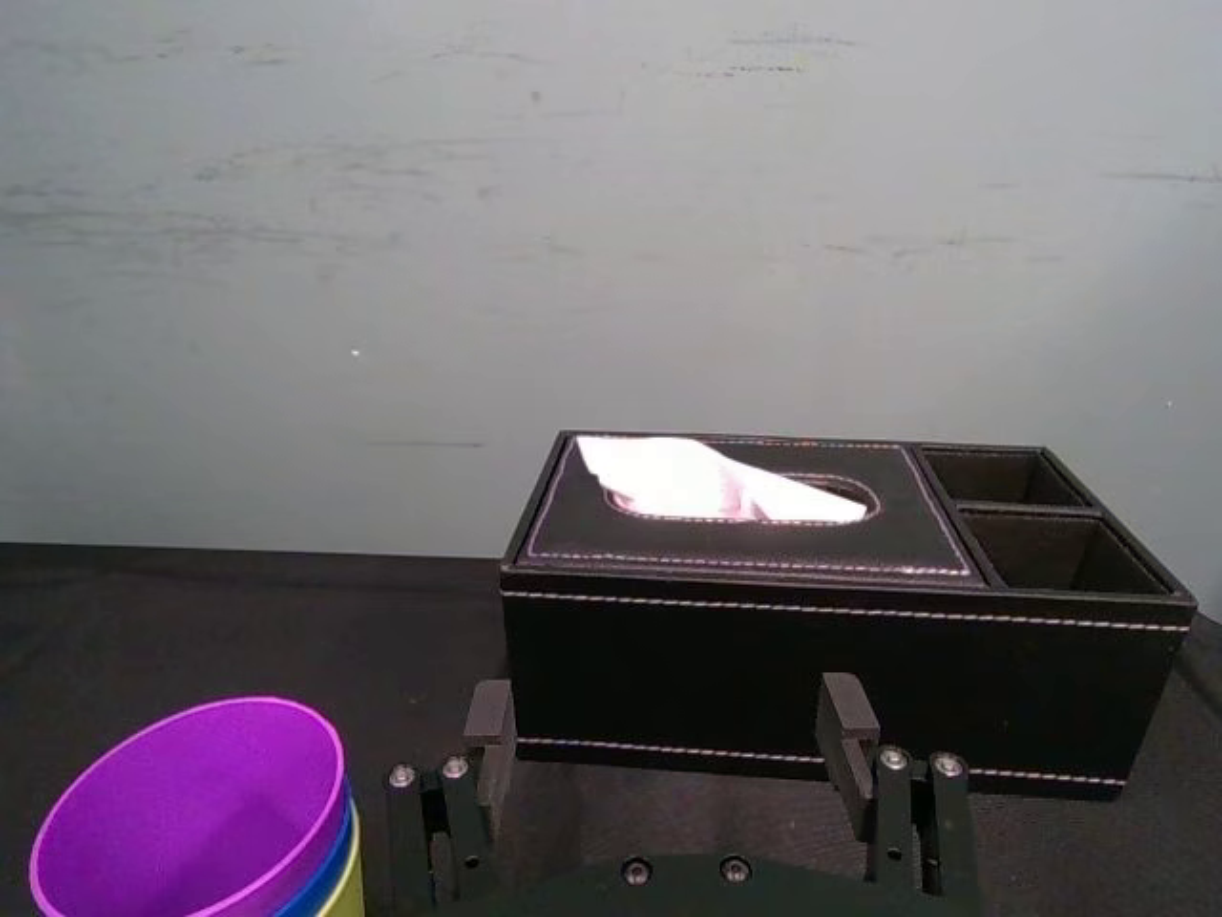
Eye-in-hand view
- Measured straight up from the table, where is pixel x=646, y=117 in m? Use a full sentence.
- Relative to the table, the height of pixel x=646, y=117 is 0.218 metres.
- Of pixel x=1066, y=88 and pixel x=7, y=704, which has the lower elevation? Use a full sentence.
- The one that's lower is pixel x=7, y=704.
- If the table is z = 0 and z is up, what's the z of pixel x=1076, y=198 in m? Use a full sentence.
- Measured up from the table, pixel x=1076, y=198 is at 0.158 metres.
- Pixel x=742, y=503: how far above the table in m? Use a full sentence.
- Relative to the table, the height of pixel x=742, y=503 is 0.096 metres.
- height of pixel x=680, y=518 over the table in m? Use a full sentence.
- Pixel x=680, y=518 is 0.095 metres above the table.
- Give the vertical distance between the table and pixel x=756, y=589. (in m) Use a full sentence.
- Measured up from the table, pixel x=756, y=589 is at 0.093 metres.
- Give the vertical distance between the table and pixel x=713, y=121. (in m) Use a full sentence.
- Measured up from the table, pixel x=713, y=121 is at 0.214 metres.
